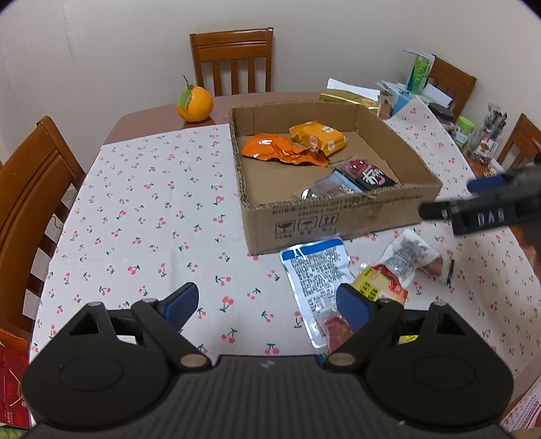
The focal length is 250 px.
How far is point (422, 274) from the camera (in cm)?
26.4
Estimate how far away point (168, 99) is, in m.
1.116
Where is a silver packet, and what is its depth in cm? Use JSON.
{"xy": [325, 187], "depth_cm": 31.6}
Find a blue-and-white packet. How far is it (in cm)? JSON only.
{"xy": [314, 274], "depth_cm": 25.9}
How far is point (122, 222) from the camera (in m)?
0.314
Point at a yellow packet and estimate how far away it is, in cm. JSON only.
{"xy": [318, 137], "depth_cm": 37.5}
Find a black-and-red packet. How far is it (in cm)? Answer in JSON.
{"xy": [369, 176], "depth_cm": 32.5}
